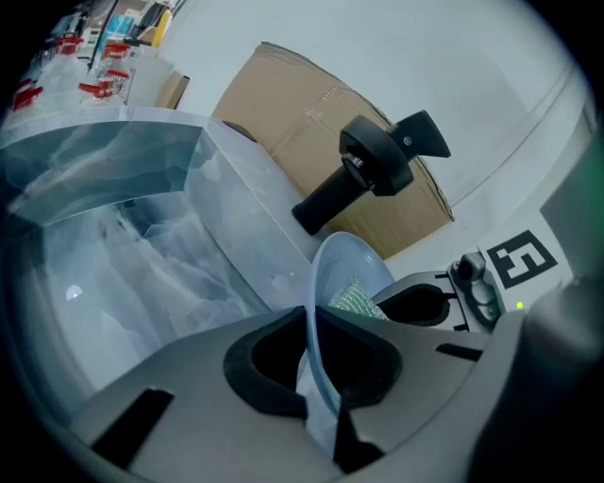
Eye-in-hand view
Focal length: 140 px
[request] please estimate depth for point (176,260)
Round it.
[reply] approximately 16 cm
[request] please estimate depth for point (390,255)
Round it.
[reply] approximately 25 cm
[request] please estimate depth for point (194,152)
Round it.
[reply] approximately 18 cm
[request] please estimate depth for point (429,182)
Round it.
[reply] approximately 19 cm
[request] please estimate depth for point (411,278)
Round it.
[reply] approximately 14 cm
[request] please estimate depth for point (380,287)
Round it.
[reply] approximately 18 cm
